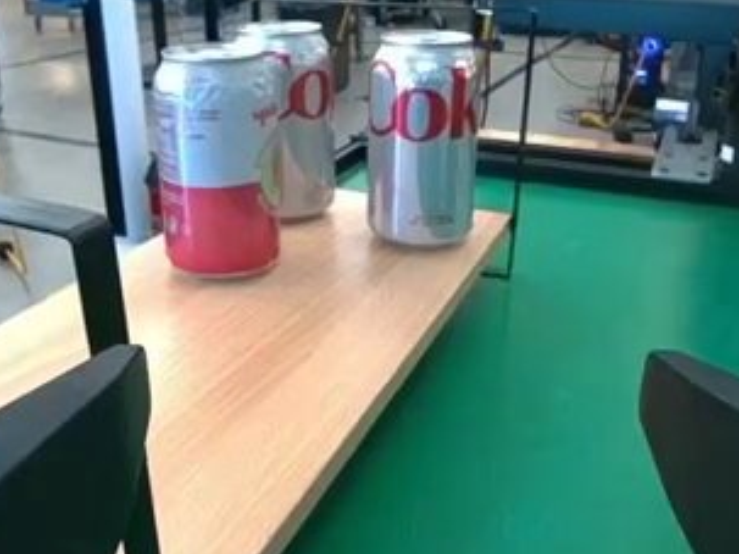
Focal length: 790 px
the surface at 486,381 camera depth ... 43.3 cm
the surface at 262,111 z-depth ... 41.3 cm
the surface at 247,255 depth estimate ... 43.6 cm
camera range to the surface at 271,194 ... 43.7 cm
